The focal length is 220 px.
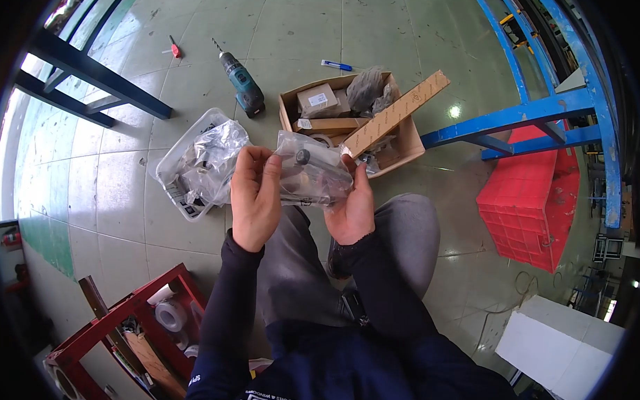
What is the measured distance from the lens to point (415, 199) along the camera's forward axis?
1.151 feet

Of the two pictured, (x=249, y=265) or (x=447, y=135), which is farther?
(x=447, y=135)

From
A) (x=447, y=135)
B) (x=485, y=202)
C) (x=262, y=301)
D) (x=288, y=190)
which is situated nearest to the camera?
(x=288, y=190)

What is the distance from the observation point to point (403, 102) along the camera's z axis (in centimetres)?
58.9

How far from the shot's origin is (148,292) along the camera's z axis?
1.341 feet

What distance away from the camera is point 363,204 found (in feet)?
1.05

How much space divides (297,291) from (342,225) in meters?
0.18

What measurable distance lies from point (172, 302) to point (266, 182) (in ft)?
2.51

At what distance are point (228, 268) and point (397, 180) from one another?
30.19 inches

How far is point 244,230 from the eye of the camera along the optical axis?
248 millimetres

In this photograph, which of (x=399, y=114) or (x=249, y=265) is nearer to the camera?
(x=249, y=265)

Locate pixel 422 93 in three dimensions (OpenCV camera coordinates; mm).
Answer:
(329, -345, 572)

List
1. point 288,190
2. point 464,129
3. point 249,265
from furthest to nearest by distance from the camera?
point 464,129, point 288,190, point 249,265

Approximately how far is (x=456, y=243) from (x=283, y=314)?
911mm

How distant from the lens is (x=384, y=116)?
0.60 meters

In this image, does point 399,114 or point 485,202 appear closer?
point 399,114

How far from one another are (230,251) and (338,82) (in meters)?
0.58

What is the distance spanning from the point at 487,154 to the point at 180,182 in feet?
4.61

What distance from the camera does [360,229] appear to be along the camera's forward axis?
320 mm

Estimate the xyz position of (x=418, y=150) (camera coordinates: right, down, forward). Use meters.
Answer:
(0.322, -0.162, 0.639)

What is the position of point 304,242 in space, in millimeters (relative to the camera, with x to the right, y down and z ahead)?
(-34, 94, 465)

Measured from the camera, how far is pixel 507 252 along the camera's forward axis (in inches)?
32.40

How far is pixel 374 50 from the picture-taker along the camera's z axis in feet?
2.68
